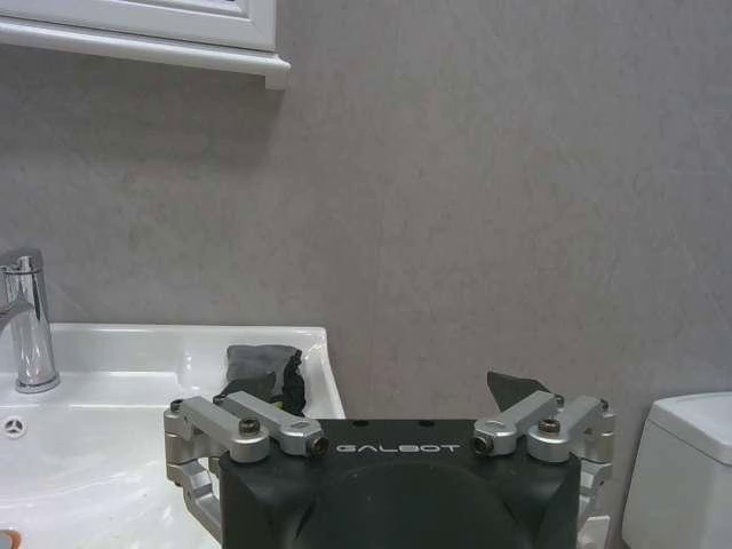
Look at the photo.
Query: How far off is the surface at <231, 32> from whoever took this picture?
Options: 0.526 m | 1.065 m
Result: 0.526 m
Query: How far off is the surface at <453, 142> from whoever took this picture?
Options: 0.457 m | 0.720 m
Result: 0.720 m
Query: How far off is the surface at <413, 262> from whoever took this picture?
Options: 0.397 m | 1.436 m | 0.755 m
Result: 0.755 m
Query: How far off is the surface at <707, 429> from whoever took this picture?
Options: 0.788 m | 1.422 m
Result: 0.788 m
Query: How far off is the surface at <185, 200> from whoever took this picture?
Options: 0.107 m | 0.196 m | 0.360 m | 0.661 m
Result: 0.661 m
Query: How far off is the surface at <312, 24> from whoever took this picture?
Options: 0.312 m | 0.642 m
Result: 0.642 m
